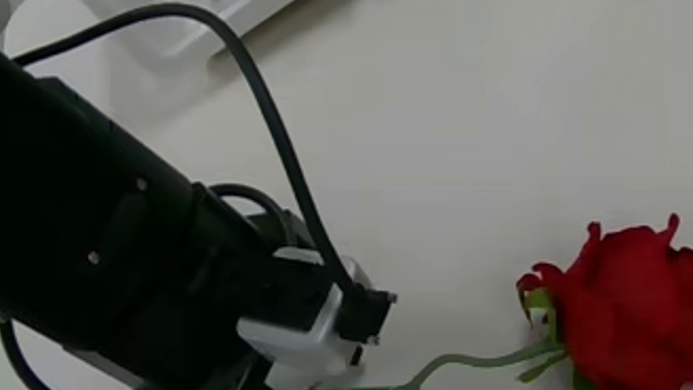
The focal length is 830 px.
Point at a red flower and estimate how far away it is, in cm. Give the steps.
Location: (637, 317)
Edge pixels: (587, 241), (692, 384)
Size in pixels = √((692 − 587)² + (384 − 241)²) = 177 px
True size ≈ 7.1 cm
Distance = focal length × true size ÷ size in pixels = 830 × 7.1 ÷ 177 = 33.3 cm
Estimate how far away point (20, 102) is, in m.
0.28
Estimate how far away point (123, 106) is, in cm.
71.4
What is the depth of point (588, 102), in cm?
47.7
